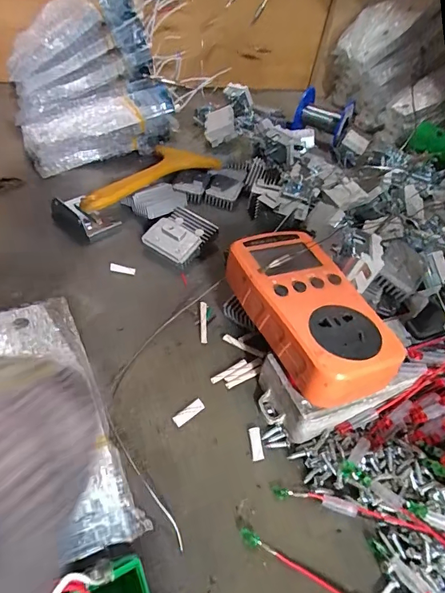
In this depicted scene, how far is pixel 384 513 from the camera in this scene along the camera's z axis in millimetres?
236

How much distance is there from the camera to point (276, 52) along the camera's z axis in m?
0.752

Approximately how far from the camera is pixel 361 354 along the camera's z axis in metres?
0.231

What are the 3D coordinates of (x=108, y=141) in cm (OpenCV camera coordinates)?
(-12.5, -17.0, 44.5)

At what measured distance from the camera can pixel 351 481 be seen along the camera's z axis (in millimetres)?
246

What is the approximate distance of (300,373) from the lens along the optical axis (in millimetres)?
238

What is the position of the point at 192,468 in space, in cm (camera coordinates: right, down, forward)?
(-1.7, 9.9, 24.0)

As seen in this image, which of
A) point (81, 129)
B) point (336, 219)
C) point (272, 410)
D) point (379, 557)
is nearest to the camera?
point (379, 557)

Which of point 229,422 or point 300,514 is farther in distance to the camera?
point 229,422

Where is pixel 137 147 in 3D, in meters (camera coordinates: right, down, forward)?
(-0.098, -0.172, 0.469)

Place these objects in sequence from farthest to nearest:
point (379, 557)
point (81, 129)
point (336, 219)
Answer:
point (81, 129), point (336, 219), point (379, 557)

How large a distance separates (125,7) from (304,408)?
49.8cm

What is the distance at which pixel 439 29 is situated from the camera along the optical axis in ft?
1.885

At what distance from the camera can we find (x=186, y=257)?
0.358m

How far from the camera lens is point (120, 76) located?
1.607ft

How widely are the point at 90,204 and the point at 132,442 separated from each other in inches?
8.50

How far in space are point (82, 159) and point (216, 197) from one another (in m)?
0.153

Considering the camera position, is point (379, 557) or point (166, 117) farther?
point (166, 117)

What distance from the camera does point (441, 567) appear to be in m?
0.218

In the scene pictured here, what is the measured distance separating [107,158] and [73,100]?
8.9 cm

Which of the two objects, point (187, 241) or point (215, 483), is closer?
point (215, 483)

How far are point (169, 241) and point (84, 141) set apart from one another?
169 millimetres

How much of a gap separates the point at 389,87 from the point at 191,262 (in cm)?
47.7
